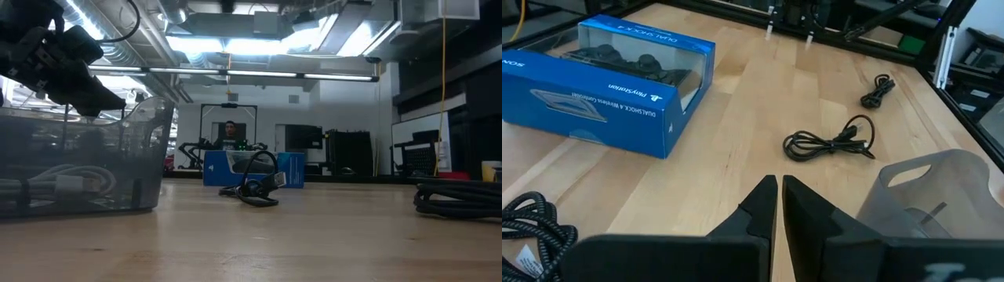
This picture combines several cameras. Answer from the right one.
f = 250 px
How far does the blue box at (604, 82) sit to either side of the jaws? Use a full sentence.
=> Laterally, the blue box at (604, 82) lies away from the gripper tips by 15.5 cm to the left.
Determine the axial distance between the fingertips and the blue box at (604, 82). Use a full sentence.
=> Moving straight along its axis, the tool tip reaches the level of the blue box at (604, 82) after 15.1 cm.
